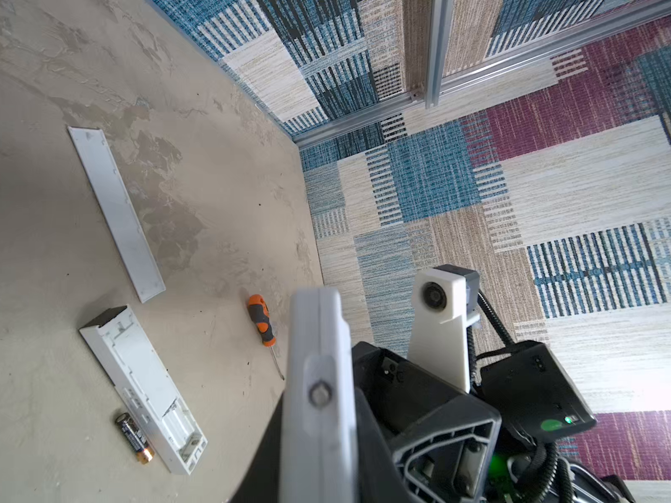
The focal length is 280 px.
lens-to-point 302,163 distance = 85 centimetres
pixel of the long white cover = 115,213
point 602,371 range from camera = 65 centimetres
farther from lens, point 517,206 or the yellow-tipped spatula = not found
foreground pick, the orange-handled screwdriver vs point 611,466 = the orange-handled screwdriver
